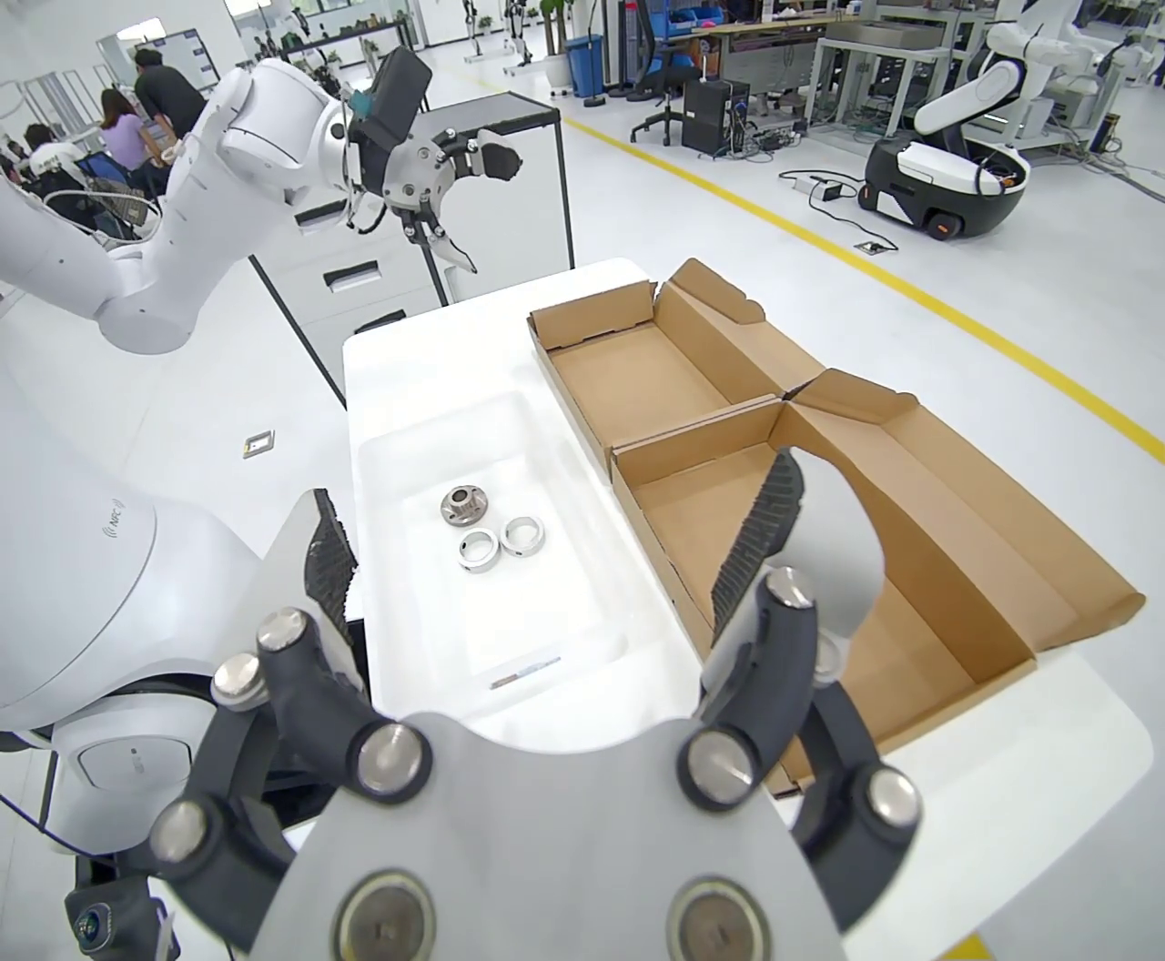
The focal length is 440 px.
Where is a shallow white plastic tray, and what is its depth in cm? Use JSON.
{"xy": [475, 645], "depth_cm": 42.1}
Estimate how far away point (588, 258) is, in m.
2.337
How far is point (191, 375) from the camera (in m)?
2.095
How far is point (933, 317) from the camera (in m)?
1.696
